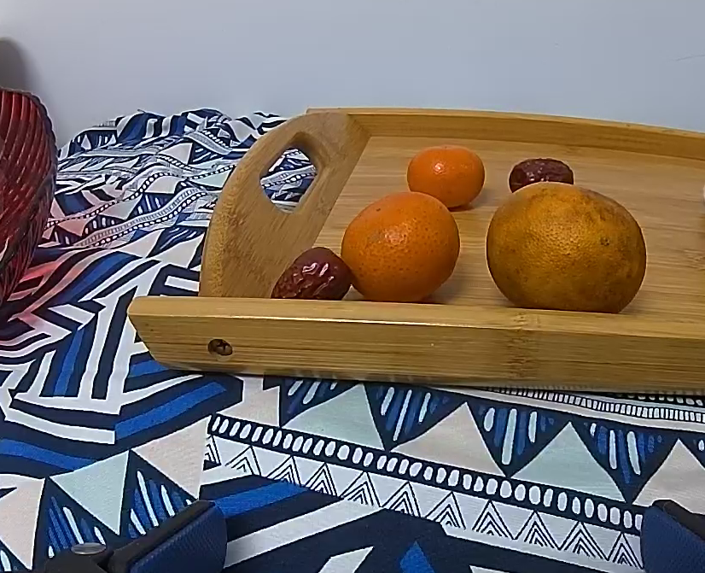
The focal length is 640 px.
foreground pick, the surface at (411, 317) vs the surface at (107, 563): surface at (107, 563)
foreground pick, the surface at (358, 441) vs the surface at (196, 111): surface at (358, 441)
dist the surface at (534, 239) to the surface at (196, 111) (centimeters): 46.1
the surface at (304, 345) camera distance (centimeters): 19.2
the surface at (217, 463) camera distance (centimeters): 17.6
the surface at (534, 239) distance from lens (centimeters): 18.1
